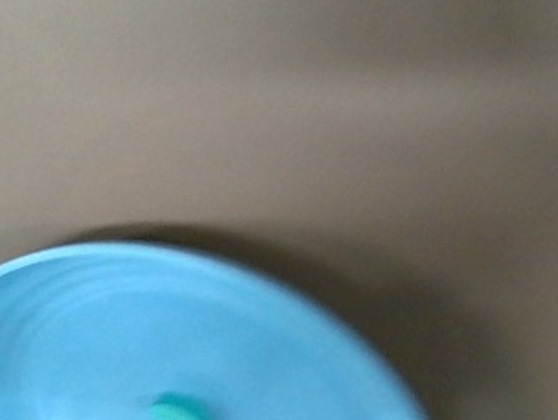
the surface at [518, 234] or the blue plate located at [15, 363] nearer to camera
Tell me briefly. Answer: Going with the surface at [518, 234].
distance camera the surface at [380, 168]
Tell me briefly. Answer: About 21 cm from the camera.
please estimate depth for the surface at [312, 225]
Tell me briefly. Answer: Approximately 22 cm.
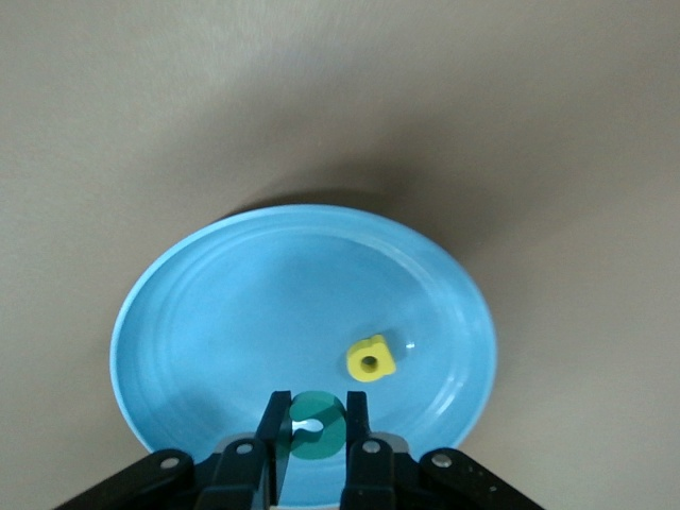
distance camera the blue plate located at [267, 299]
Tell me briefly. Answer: About 22 cm from the camera.
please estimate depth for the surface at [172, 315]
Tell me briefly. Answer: Approximately 21 cm.
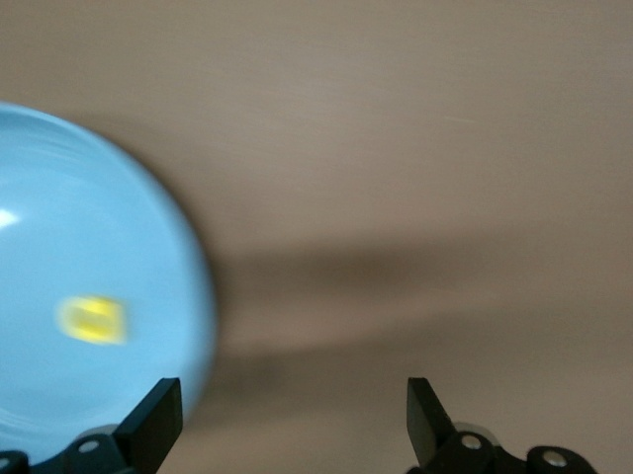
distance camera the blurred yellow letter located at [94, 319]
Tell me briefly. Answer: About 21 cm from the camera.
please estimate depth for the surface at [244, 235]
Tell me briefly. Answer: Approximately 21 cm.
